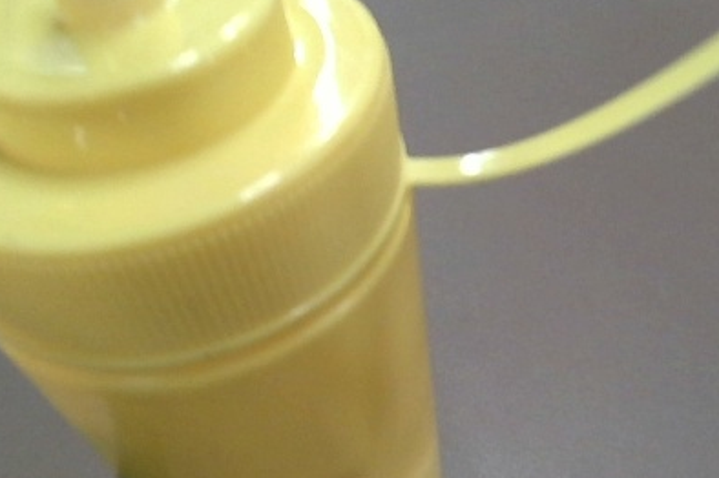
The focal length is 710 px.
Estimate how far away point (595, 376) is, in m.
0.235
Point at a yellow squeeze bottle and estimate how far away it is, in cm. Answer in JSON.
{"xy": [146, 157], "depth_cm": 7.6}
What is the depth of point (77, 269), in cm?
7.3
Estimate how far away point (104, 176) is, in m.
0.076
